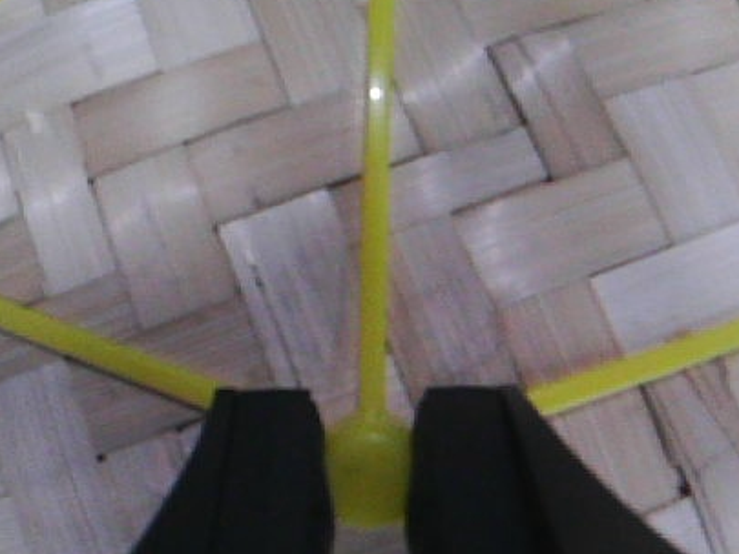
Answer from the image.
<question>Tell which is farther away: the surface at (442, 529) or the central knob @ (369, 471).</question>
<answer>the central knob @ (369, 471)</answer>
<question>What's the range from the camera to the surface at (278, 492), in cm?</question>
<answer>9.4 centimeters</answer>
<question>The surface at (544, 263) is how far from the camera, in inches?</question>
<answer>5.5 inches</answer>
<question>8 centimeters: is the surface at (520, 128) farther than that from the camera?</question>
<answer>yes</answer>
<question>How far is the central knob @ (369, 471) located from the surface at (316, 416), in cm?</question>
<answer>2.2 centimeters</answer>
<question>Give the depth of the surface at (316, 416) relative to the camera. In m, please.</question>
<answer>0.107 meters</answer>
